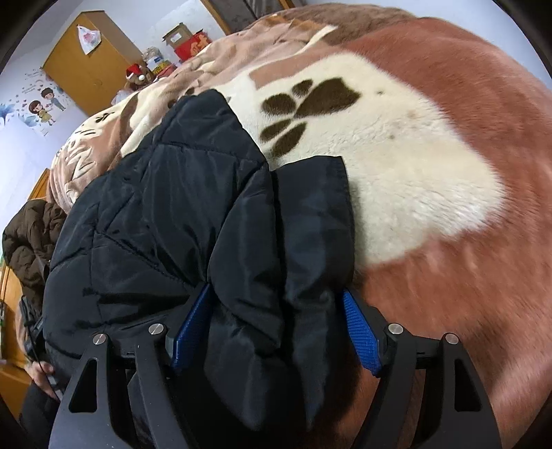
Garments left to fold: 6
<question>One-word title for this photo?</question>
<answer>Jacket</answer>
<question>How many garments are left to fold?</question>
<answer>6 garments</answer>
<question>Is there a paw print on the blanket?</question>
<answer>Yes, a dark brown one.</answer>
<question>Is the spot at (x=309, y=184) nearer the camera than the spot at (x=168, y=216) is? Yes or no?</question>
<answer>Yes.</answer>
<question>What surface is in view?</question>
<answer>A fuzzy patterned blanket</answer>
